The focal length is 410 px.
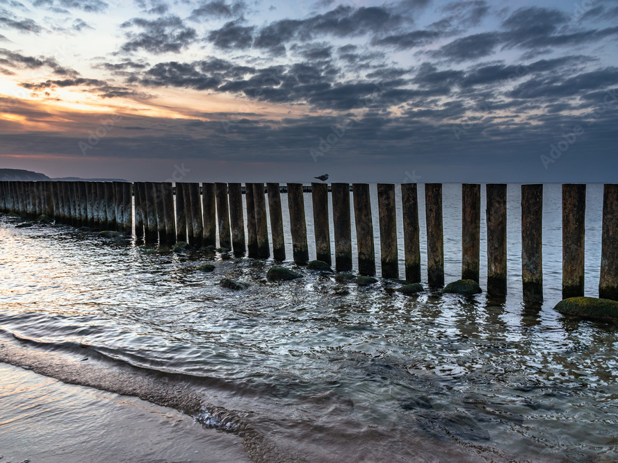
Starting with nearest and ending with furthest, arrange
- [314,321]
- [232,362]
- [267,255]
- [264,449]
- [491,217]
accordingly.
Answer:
1. [264,449]
2. [232,362]
3. [314,321]
4. [491,217]
5. [267,255]

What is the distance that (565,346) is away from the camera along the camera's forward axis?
5243 mm

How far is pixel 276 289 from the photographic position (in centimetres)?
793

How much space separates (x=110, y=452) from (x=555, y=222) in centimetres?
2820

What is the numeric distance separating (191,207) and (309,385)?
9426 millimetres

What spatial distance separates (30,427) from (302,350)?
2.70 metres

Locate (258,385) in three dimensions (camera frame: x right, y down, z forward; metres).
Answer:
(-0.47, 1.46, 3.88)

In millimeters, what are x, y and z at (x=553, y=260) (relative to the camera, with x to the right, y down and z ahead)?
(7293, 876, 12438)

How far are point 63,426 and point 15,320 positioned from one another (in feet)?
10.9

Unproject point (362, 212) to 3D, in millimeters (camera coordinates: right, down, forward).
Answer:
(1142, -400, 8827)

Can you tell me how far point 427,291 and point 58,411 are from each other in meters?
6.29

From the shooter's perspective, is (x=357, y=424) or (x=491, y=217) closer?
(x=357, y=424)

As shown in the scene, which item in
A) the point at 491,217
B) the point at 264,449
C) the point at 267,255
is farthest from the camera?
the point at 267,255

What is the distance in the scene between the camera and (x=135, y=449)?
2.83 m

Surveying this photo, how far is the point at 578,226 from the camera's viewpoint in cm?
663

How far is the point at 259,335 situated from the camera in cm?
534

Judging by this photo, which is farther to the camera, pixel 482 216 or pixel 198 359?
pixel 482 216

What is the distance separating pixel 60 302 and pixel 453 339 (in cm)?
600

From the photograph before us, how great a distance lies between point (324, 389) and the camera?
3.84m

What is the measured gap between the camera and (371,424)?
3267 millimetres

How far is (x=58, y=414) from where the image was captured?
3270 millimetres

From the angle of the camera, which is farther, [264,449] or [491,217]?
[491,217]

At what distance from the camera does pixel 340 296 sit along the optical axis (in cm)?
744
